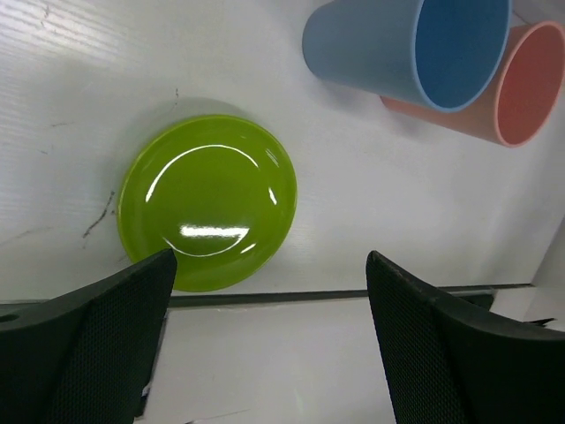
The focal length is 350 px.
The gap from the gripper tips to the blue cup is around 8.1 in.
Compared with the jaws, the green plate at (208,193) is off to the left.
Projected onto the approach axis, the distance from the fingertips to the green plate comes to 4.4 in.
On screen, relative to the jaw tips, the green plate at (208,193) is higher.
